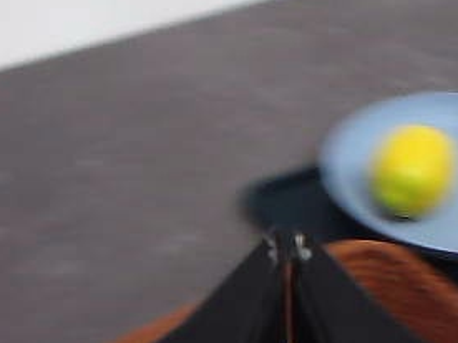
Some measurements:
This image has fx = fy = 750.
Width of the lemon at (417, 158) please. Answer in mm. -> 57 millimetres
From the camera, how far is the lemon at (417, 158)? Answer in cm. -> 52.9 centimetres
